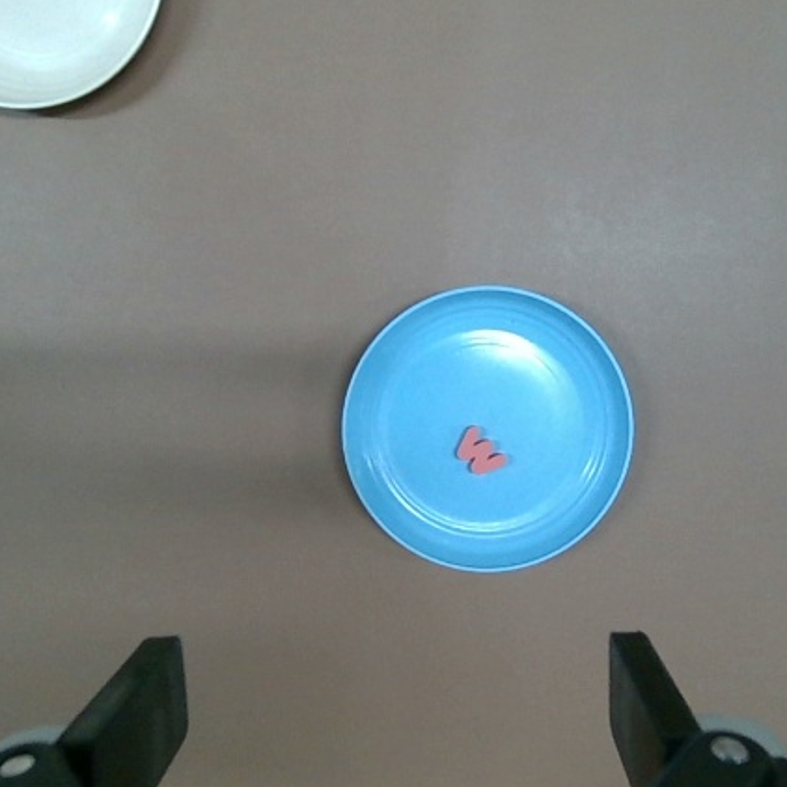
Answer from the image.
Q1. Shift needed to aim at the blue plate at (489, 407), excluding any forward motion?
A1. Right by 4.5 centimetres, then up by 0.2 centimetres.

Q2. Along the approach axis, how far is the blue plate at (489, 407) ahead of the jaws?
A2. 34.5 centimetres.

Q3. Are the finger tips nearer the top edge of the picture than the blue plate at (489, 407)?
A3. No.

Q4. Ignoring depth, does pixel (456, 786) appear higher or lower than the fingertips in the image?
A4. Lower.

